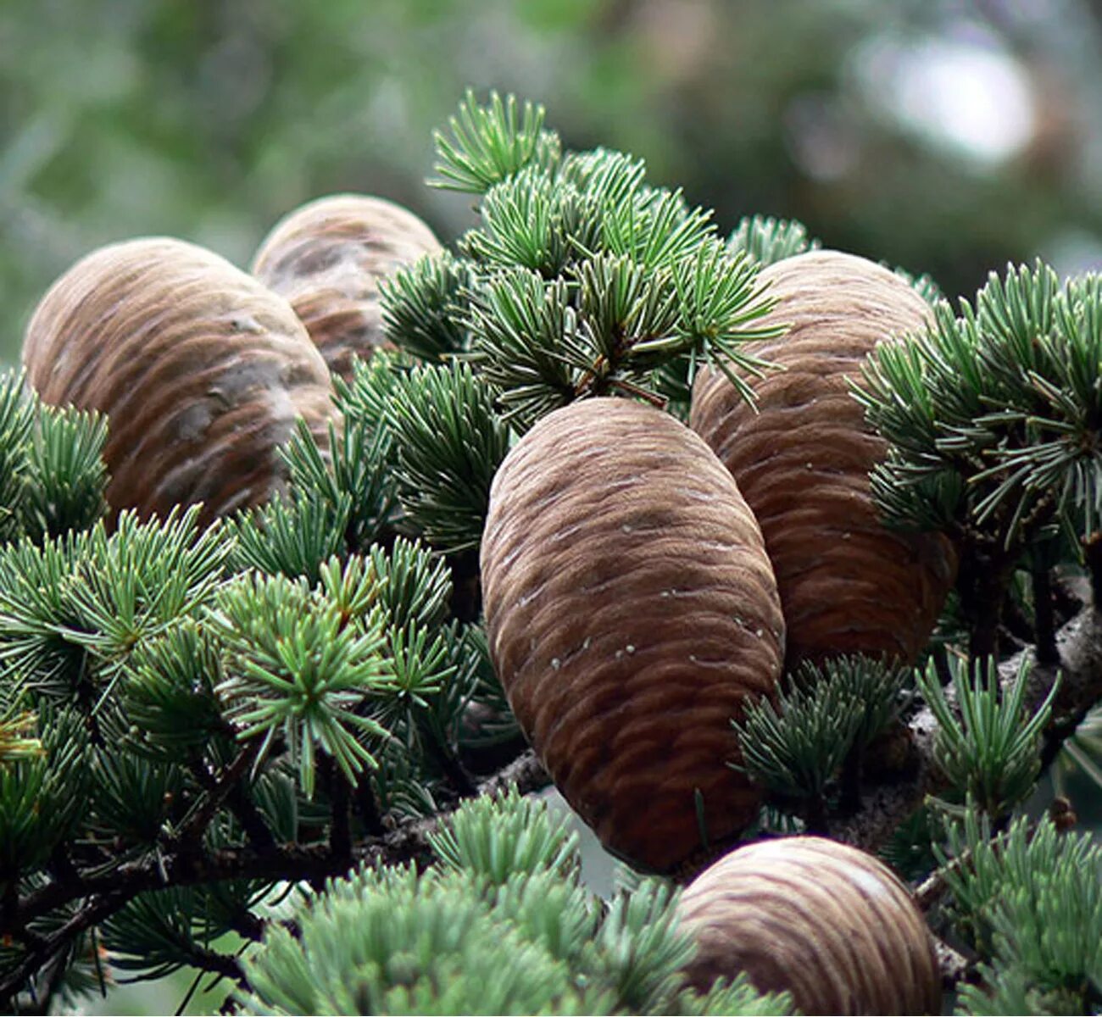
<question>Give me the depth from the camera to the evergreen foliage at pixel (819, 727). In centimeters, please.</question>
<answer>About 41.9 cm.</answer>
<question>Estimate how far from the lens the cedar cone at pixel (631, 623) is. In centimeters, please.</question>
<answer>About 41.8 cm.</answer>
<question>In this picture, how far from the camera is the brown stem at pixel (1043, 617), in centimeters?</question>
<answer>About 46.3 cm.</answer>
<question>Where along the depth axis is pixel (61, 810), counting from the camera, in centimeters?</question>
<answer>About 42.5 cm.</answer>
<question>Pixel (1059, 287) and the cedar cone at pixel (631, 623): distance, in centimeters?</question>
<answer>About 10.4 cm.</answer>
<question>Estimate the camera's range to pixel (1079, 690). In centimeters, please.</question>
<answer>About 45.9 cm.</answer>
